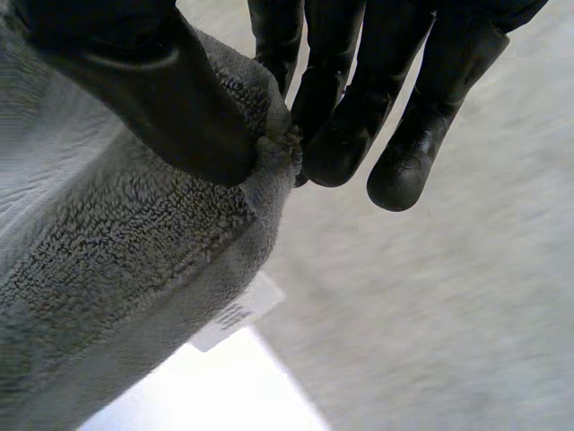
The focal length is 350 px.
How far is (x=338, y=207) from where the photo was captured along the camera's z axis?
2.140ft

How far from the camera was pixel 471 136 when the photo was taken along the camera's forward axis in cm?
57.8

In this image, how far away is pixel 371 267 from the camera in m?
0.64

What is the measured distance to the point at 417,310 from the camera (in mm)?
622

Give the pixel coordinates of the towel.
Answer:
[117, 270]

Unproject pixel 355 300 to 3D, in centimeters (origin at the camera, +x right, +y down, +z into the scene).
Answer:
(13.3, 16.2, 65.4)

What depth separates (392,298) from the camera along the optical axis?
2.080ft

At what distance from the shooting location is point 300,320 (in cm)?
69.0

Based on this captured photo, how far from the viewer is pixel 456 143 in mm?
586

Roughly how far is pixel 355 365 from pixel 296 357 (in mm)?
115

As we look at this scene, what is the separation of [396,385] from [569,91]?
0.56 metres

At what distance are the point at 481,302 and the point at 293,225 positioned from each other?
0.35m

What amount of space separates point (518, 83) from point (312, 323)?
1.770 feet

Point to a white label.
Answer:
(238, 314)

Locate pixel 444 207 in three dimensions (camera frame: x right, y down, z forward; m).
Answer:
(0.272, -0.008, 0.598)

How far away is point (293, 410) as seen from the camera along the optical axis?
645 millimetres
